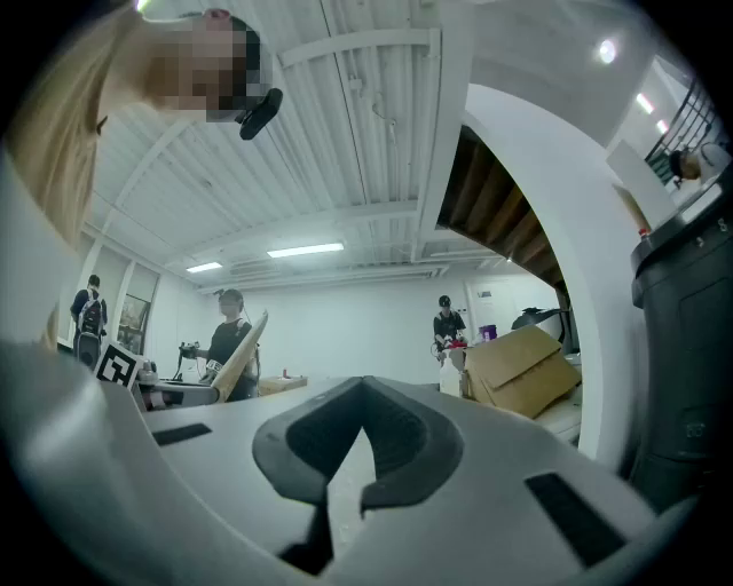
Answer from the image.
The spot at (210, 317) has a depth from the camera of 3.57 m.
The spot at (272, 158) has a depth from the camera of 1.42 m.
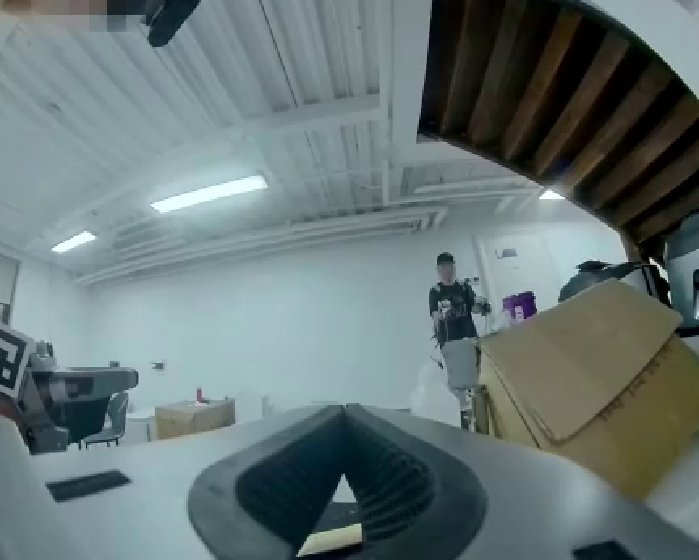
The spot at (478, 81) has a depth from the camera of 1.30 m.
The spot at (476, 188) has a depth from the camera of 2.48 m.
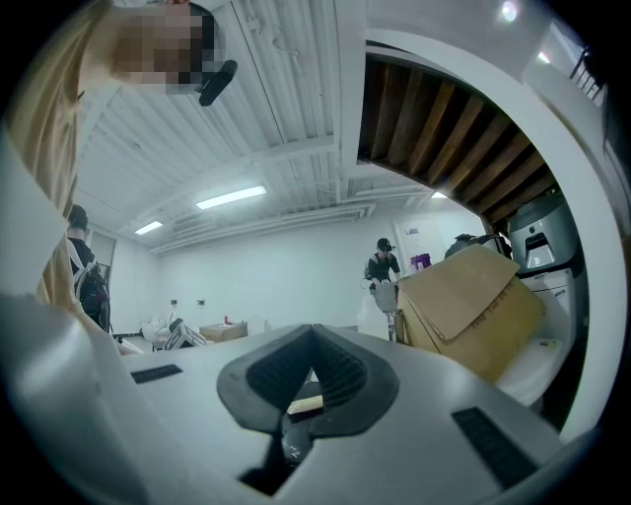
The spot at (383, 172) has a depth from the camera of 1.98 m.
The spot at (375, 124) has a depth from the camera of 1.34 m.
